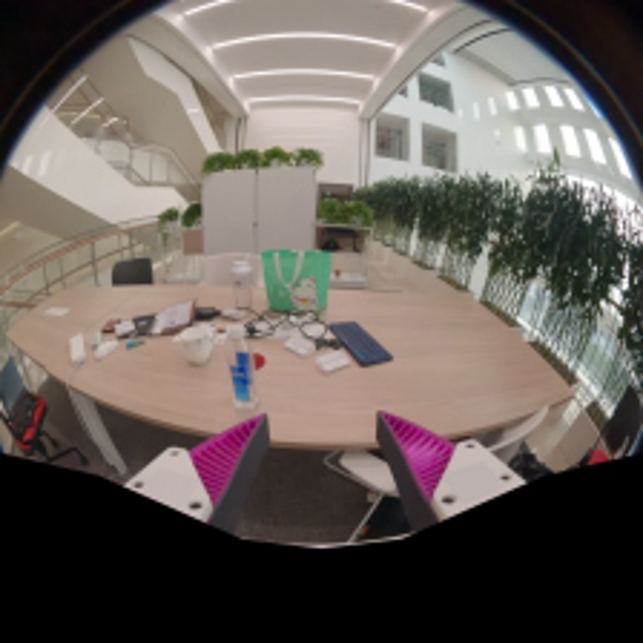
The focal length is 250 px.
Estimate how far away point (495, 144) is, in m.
2.284
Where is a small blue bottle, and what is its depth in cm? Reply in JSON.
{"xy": [245, 374], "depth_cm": 52.4}
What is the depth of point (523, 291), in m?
1.873
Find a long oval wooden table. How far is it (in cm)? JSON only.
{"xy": [432, 368], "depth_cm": 74.9}
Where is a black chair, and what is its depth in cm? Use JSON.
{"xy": [130, 274], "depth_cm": 169.0}
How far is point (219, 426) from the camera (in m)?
0.496
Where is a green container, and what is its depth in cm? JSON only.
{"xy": [297, 279], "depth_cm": 102.0}
